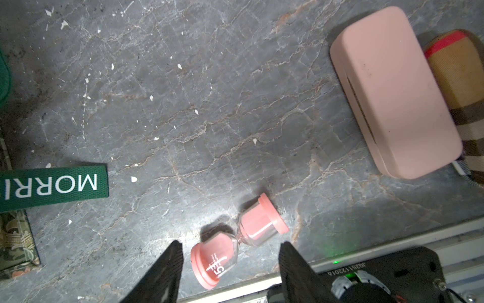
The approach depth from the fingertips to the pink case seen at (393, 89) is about 120 millimeters.
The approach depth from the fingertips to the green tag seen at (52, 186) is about 87 millimeters.
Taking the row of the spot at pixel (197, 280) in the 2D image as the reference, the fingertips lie above it.
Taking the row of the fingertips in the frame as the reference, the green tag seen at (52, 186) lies above it.
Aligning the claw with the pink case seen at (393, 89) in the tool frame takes 161 millimeters right and 63 millimeters up.
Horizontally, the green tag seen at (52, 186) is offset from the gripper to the left.
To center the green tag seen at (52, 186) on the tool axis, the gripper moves 203 millimeters left and 28 millimeters down.
